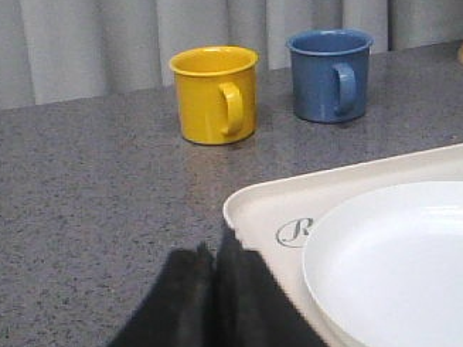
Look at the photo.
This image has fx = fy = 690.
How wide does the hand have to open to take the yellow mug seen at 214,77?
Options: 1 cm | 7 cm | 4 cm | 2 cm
7 cm

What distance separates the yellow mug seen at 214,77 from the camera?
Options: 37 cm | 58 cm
58 cm

